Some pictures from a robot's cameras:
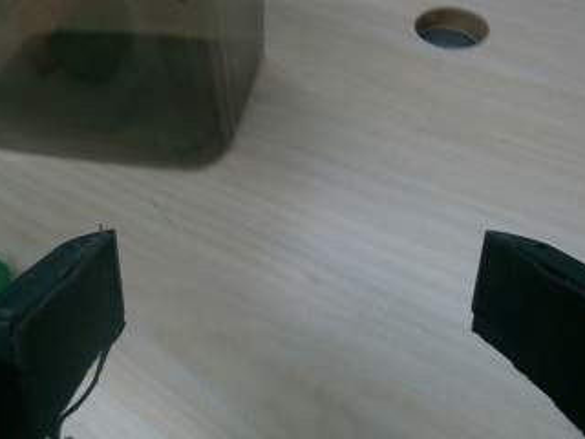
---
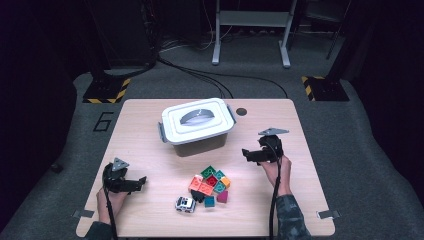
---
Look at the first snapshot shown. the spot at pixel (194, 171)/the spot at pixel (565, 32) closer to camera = the spot at pixel (194, 171)
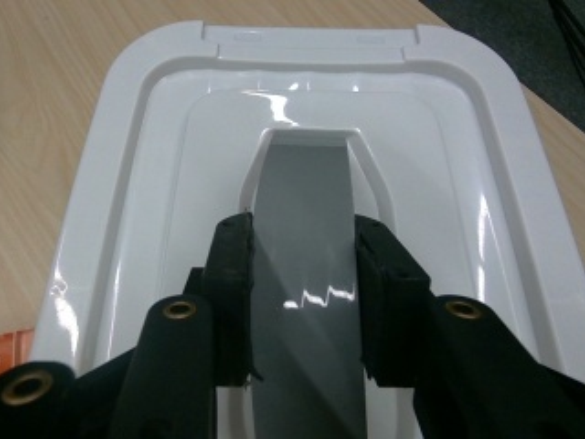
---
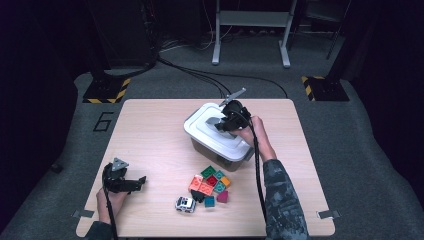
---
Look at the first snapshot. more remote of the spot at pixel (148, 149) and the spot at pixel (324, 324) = the spot at pixel (148, 149)
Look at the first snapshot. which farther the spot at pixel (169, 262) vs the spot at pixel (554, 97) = the spot at pixel (554, 97)
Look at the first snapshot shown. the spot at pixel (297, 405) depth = 0.161 m
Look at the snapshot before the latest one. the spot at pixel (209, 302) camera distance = 0.073 m
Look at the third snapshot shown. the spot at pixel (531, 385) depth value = 0.056 m
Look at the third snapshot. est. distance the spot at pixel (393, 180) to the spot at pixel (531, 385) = 0.124 m
